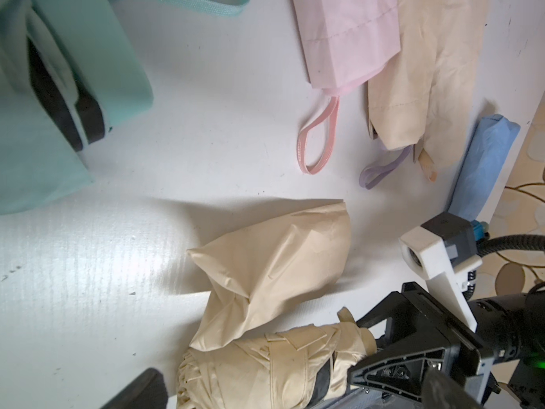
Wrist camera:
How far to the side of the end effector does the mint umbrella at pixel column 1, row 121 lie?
My estimate is 91 mm left.
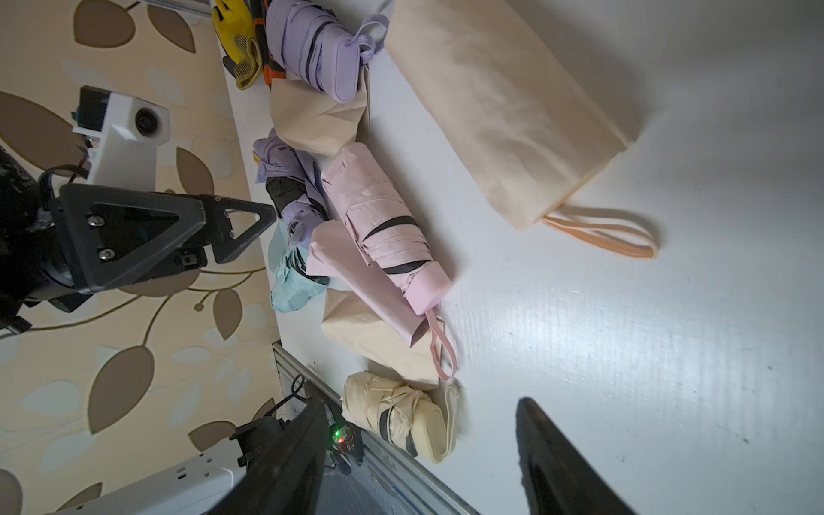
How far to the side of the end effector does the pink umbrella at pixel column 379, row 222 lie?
My estimate is 35 mm left.
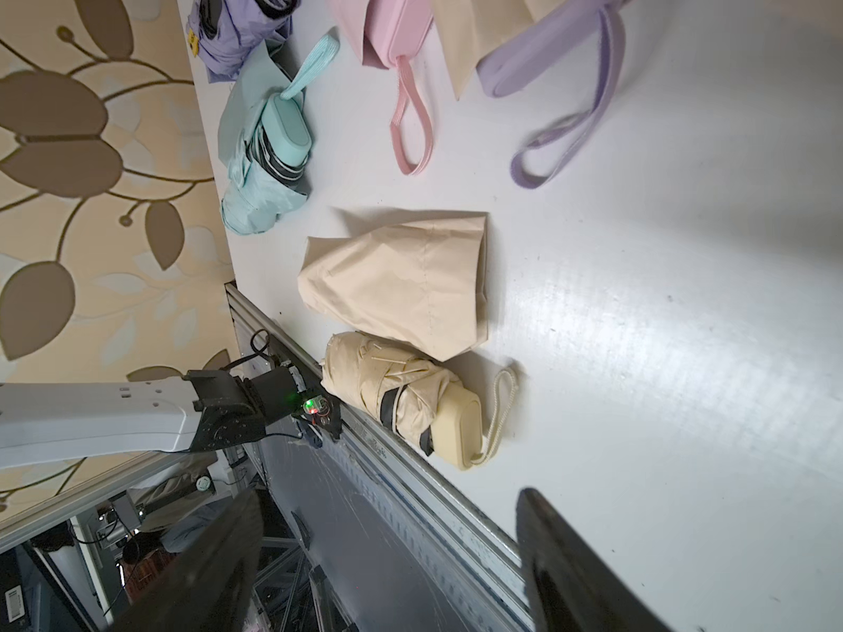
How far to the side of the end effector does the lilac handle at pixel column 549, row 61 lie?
My estimate is 62 mm right.
